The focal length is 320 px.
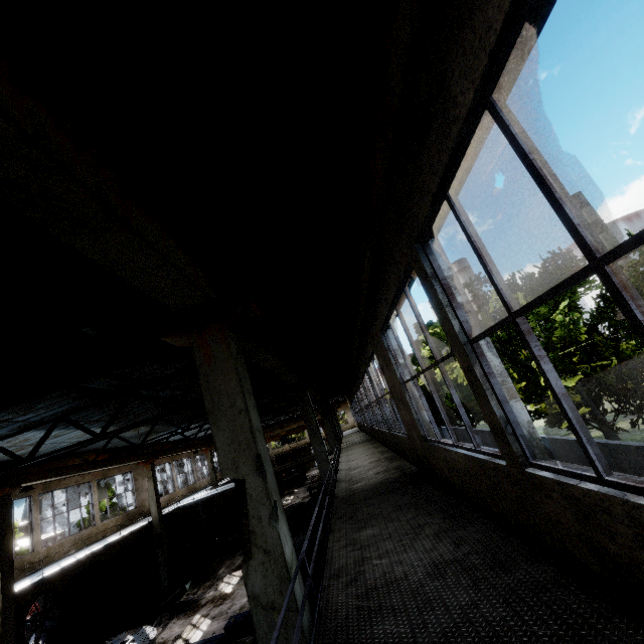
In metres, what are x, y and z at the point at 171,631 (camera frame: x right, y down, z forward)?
(-6.63, 13.63, 14.19)

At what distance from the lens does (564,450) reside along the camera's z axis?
997 cm

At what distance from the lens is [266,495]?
11.5ft

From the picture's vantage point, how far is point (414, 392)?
24.2ft

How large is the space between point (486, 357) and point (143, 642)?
16.5 m

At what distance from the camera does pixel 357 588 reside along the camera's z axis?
3955 millimetres

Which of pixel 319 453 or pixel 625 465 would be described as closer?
pixel 625 465

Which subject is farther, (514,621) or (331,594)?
(331,594)

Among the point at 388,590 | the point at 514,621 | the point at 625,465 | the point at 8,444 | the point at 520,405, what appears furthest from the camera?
the point at 8,444

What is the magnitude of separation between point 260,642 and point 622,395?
16.3m

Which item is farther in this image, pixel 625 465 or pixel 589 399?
pixel 589 399

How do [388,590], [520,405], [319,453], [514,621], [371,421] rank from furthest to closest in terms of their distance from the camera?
[371,421] > [319,453] > [388,590] > [520,405] > [514,621]

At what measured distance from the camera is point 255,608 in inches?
127

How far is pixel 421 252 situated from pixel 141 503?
29.0m

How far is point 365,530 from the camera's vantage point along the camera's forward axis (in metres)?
5.77

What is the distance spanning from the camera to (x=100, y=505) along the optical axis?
4128 cm

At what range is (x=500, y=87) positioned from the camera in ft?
6.69

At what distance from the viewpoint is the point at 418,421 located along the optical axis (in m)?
7.18

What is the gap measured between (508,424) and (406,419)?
5227 millimetres

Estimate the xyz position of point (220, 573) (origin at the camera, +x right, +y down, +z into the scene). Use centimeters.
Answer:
(-612, 1519, 1948)

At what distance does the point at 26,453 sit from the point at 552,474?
22034 millimetres

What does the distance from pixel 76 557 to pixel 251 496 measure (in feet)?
62.7

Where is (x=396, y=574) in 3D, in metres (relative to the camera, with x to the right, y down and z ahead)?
(0.92, 3.10, 3.96)
